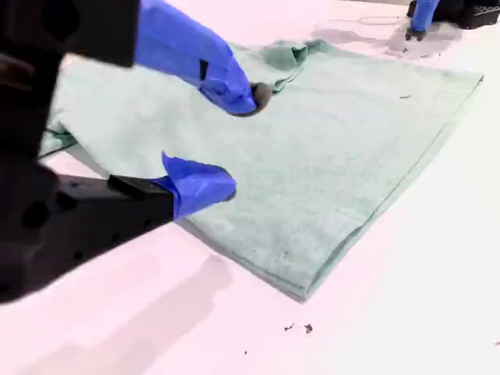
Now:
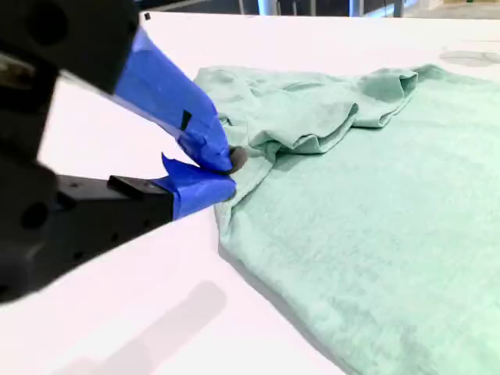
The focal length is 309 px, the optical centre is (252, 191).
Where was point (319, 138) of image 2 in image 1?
hidden
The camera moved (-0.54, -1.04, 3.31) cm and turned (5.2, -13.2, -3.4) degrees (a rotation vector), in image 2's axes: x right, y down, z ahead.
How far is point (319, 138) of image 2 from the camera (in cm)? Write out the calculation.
In image 1: hidden, so can't triangulate
Depth by eye ≈ 17.4 cm
